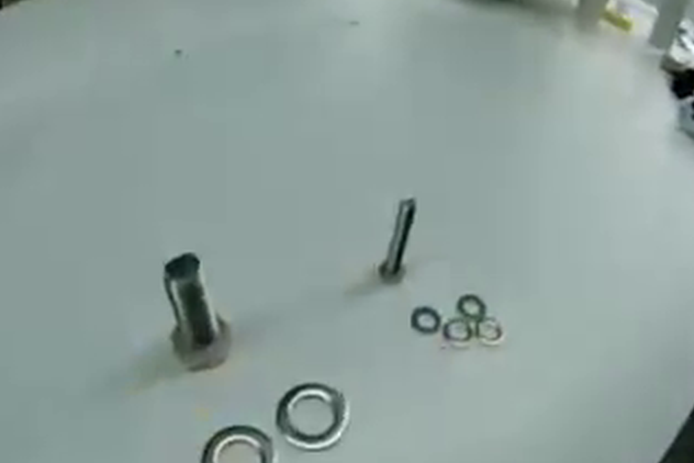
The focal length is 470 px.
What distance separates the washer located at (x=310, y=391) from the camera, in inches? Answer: 9.1 in
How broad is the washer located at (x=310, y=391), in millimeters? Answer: 35 mm
